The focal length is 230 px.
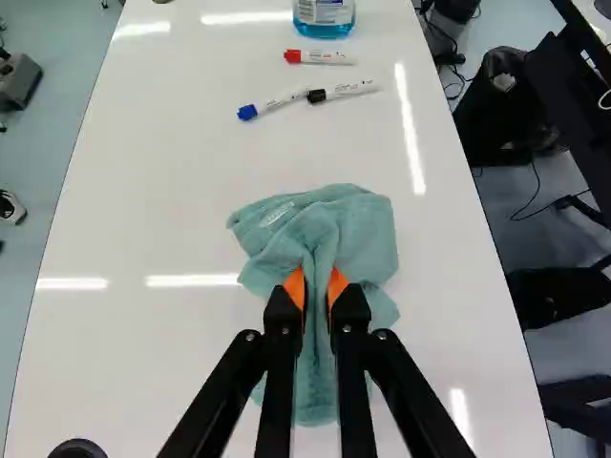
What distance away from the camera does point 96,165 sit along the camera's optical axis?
1.120ft

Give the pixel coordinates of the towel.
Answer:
(361, 229)

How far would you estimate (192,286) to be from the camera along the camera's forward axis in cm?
28.5

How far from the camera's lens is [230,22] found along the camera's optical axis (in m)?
0.435

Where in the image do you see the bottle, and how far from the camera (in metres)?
(325,14), 0.374 metres

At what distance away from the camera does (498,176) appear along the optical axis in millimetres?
1226

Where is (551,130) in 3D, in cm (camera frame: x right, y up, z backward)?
(120.2, 55.1, -111.1)

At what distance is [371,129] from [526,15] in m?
2.574

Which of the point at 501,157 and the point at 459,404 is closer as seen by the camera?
the point at 459,404

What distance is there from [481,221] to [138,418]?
1.561 ft

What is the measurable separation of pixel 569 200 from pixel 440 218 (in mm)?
1375

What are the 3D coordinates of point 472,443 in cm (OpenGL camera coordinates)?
(16.6, -21.5, -23.2)

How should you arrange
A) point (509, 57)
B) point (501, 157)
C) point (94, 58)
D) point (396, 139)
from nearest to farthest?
1. point (396, 139)
2. point (509, 57)
3. point (501, 157)
4. point (94, 58)

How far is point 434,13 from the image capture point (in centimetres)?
133.1

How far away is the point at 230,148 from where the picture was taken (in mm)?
347

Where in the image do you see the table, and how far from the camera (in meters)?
(171, 209), 0.318 meters

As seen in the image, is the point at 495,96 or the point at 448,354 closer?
the point at 448,354

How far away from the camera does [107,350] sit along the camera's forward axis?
264mm

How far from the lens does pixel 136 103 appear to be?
1.236ft

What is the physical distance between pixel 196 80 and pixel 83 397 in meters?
0.481
